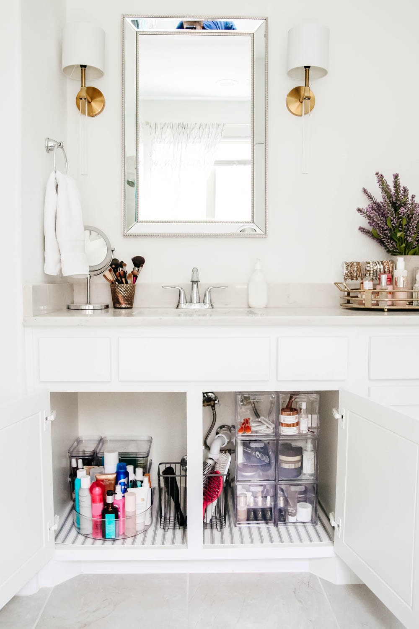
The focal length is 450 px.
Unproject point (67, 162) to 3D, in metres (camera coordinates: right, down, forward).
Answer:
(-0.64, -0.69, 2.05)

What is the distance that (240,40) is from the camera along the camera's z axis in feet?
6.73

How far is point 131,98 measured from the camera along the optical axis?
6.73 feet

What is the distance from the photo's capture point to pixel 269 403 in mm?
1863

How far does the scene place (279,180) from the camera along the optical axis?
6.91 feet

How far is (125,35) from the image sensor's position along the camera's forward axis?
6.66ft

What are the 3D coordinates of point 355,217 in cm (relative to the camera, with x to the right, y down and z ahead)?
(69, -45, 213)

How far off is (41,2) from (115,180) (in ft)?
2.30

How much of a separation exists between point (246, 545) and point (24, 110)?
1.73 m

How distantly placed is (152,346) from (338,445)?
748 mm

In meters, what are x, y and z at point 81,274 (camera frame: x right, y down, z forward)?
(-0.51, -0.16, 1.83)

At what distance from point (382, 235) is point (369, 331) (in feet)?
2.05

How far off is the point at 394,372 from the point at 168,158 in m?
1.33

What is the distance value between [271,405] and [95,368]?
2.39 feet

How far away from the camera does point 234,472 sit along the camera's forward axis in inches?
74.7

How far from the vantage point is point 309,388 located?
5.36ft

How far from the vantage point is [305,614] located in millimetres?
1463

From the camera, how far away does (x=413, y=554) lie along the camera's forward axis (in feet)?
3.85

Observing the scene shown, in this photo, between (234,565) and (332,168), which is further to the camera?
(332,168)

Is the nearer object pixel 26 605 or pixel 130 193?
pixel 26 605

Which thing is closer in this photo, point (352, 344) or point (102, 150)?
point (352, 344)
